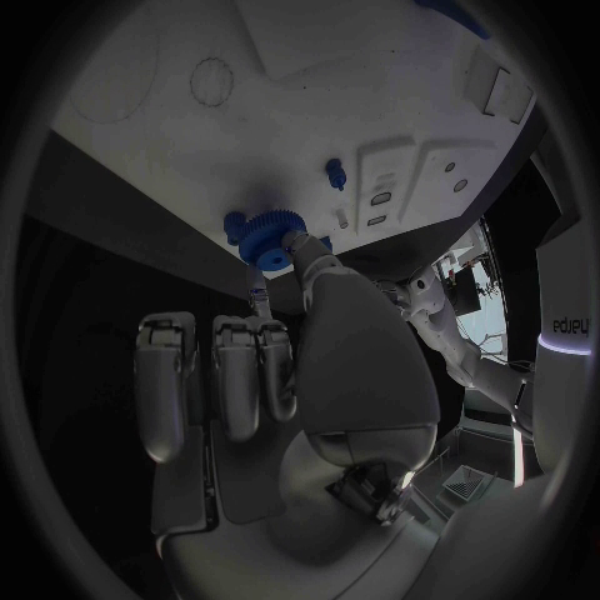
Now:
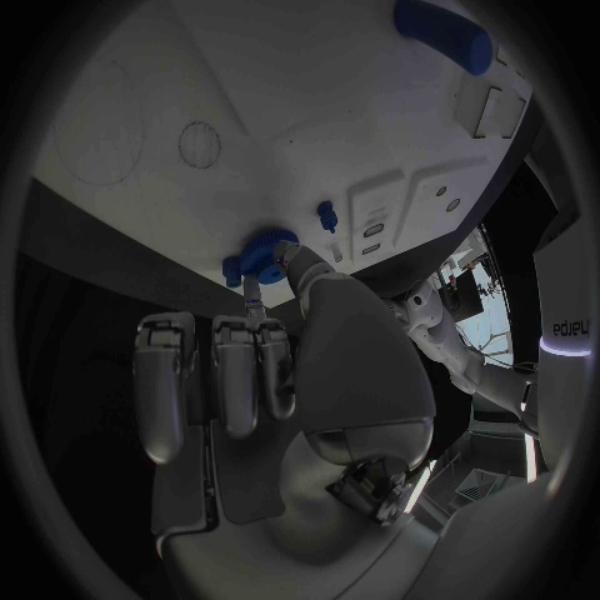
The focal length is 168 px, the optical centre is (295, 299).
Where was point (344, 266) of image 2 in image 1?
[349, 237]
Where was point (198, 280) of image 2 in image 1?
[197, 239]
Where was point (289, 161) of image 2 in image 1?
[301, 109]
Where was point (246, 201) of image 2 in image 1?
[254, 148]
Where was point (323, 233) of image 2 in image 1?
[330, 192]
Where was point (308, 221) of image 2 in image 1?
[315, 180]
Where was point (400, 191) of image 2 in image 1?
[410, 159]
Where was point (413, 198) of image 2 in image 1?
[422, 168]
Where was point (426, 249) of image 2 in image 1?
[431, 232]
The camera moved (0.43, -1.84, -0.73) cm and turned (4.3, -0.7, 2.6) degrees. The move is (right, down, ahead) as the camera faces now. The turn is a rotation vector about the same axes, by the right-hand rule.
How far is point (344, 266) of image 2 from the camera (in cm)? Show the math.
Match in image 1: (349, 237)
Lens distortion: too large to triangulate
Estimated depth ~ 24.8 cm
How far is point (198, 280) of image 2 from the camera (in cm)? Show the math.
Match in image 1: (197, 239)
Lens distortion: too large to triangulate
Estimated depth ~ 17.6 cm
